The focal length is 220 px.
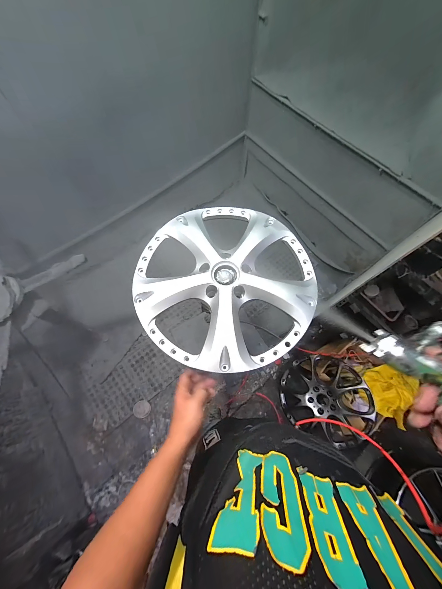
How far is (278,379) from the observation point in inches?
54.15

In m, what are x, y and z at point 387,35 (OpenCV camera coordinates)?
(0.814, -1.268, 1.067)

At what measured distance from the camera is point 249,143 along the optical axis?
1.676 metres

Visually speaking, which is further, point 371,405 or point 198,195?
point 198,195

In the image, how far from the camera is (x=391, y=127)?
122.9 cm

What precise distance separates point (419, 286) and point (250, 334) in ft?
3.026

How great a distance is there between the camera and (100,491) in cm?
114.6

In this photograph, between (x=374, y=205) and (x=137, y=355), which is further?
(x=137, y=355)

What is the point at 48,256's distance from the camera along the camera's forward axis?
1483 millimetres

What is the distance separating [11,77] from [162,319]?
143.6cm

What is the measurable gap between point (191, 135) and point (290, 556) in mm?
2094

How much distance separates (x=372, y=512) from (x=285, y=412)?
3.916 feet

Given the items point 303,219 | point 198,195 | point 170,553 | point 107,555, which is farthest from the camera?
point 198,195

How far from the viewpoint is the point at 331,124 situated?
1.407 m

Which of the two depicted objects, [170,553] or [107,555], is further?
[107,555]

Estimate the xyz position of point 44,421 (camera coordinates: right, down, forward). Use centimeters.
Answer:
(-99.3, 71.5, 122.5)

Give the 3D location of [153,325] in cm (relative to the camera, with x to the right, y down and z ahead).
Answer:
(-16.0, 7.4, 51.6)

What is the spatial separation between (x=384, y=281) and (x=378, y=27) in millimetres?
1250

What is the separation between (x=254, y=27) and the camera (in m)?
1.141

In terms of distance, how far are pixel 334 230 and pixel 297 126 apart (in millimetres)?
685

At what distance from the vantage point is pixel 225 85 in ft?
4.654

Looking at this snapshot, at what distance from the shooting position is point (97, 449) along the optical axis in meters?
1.238

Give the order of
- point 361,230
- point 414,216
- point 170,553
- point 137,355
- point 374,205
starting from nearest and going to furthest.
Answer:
point 170,553 → point 414,216 → point 374,205 → point 361,230 → point 137,355
